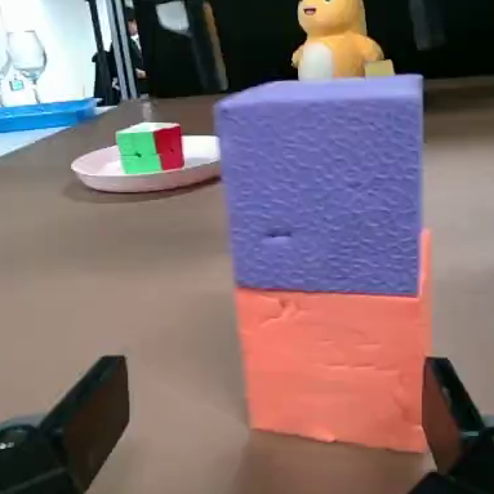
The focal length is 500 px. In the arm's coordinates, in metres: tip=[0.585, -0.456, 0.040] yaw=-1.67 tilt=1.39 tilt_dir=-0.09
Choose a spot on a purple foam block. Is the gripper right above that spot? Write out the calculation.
Purple foam block: pixel (324, 183)
Where the gripper would land: (291, 468)
Offset right in the image ≈ 0.018 m
Offset up in the image ≈ 0.009 m
Image right, in the arm's axes = (cos(yaw), sin(yaw)) = (cos(-1.67), sin(-1.67)) = (-0.099, -0.995)
Image up, in the arm's axes = (-sin(yaw), cos(yaw)) = (0.995, -0.099)
Move = offset right × image right + offset up × image up = 0.018 × (-0.099, -0.995) + 0.009 × (0.995, -0.099) = (0.007, -0.019) m
New position = tip + move = (0.585, -0.456) + (0.007, -0.019) = (0.592, -0.475) m
Length of the move = √(0.007² + (-0.019)²) = 0.02025 m
Lined up (within 0.02 m)? 0.02025 ≥ 0.02, so no
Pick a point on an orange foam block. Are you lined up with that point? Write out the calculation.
Orange foam block: pixel (335, 363)
Where the gripper would land: (291, 468)
Offset right in the image ≈ 0.017 m
Offset up in the image ≈ 0.011 m
Image right, in the arm's axes = (cos(yaw), sin(yaw)) = (cos(-1.67), sin(-1.67)) = (-0.099, -0.995)
Image up, in the arm's axes = (-sin(yaw), cos(yaw)) = (0.995, -0.099)
Move = offset right × image right + offset up × image up = 0.017 × (-0.099, -0.995) + 0.011 × (0.995, -0.099) = (0.009, -0.018) m
New position = tip + move = (0.585, -0.456) + (0.009, -0.018) = (0.594, -0.474) m
Length of the move = √(0.009² + (-0.018)²) = 0.02012 m
Lined up (within 0.02 m)? 0.02012 ≥ 0.02, so no
